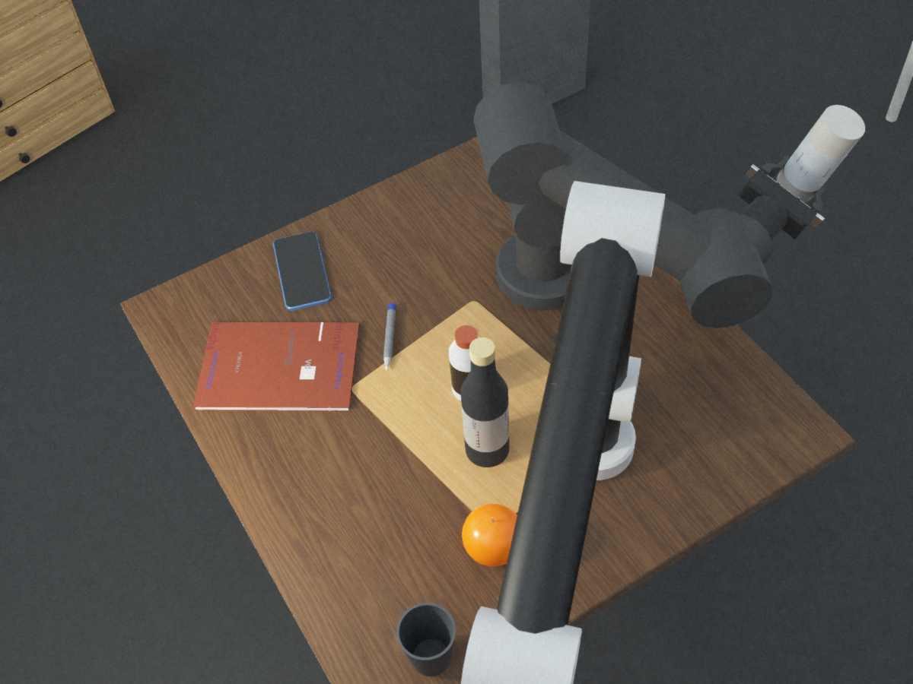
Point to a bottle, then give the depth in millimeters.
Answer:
[485, 407], 1318 millimeters

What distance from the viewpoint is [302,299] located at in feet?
5.300

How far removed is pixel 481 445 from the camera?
1388 mm

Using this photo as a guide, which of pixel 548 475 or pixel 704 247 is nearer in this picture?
pixel 548 475

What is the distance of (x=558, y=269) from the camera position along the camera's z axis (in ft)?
5.134

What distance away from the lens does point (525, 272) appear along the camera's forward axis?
157.9 cm

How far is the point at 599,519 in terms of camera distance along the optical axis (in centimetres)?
138.1

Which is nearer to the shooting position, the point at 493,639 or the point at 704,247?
the point at 493,639

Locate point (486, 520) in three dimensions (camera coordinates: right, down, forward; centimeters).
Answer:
(3.7, 21.9, 130.6)

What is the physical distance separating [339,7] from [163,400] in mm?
1441

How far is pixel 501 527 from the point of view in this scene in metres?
1.301

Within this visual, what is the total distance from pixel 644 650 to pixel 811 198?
92.5 cm

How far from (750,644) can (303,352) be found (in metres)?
1.040

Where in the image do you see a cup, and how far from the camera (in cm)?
[427, 638], 128.9 cm

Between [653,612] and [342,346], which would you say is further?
[653,612]

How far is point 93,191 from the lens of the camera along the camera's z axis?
2795 millimetres

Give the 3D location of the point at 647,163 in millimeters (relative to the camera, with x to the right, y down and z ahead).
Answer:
(493, -462, 2757)

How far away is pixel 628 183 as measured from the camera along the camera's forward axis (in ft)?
4.529

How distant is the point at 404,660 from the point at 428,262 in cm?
63.1
